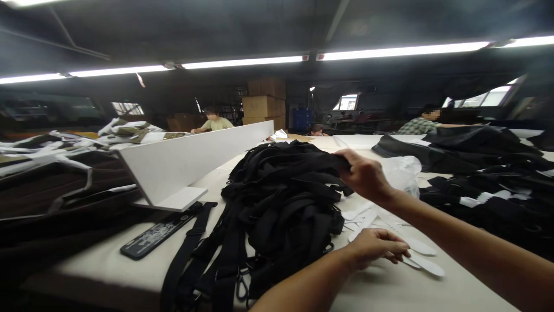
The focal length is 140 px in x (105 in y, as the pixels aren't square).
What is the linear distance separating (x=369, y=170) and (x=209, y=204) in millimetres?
529

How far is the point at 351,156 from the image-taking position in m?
0.234

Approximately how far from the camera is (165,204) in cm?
42.5

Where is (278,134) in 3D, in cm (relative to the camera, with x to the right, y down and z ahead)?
(0.4, -30.6, 153.3)

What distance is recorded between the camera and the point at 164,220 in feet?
1.414

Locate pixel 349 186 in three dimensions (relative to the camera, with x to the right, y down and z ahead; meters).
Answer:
(0.130, 0.076, 0.243)

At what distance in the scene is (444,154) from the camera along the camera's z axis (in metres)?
0.701

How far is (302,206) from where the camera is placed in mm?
386

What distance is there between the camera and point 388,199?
0.695ft

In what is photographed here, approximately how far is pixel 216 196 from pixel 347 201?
51.0cm

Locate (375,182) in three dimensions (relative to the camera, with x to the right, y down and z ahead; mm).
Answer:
(158, 60, 218)

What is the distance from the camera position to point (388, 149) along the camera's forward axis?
98.5cm

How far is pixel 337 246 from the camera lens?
1.120ft

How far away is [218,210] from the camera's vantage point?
0.490m
